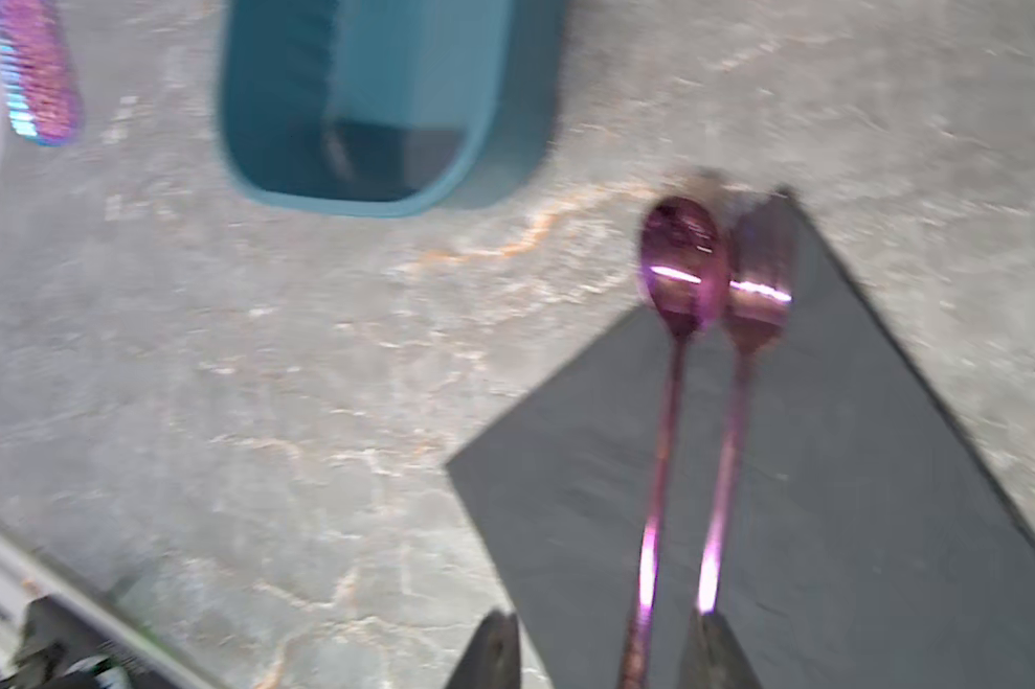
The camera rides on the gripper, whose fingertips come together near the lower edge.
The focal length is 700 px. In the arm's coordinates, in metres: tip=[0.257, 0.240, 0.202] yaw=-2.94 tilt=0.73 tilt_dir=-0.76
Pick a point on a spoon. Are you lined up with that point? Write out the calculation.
Spoon: pixel (682, 261)
Going straight down, the gripper lands at: (821, 448)
Error right in the image ≈ -0.047 m
Error up in the image ≈ 0.067 m
Image right, in the arm's axes = (cos(yaw), sin(yaw)) = (cos(-2.94), sin(-2.94)) = (-0.980, -0.200)
Image up, in the arm's axes = (-sin(yaw), cos(yaw)) = (0.200, -0.980)
Move = error right × image right + error up × image up = -0.047 × (-0.980, -0.200) + 0.067 × (0.200, -0.980) = (0.059, -0.056) m
Goal = tip + move = (0.257, 0.240) + (0.059, -0.056) = (0.316, 0.184) m
Length of the move = √(0.059² + (-0.056)²) = 0.081 m
Lined up (within 0.02 m)? 0.081 ≥ 0.02, so no
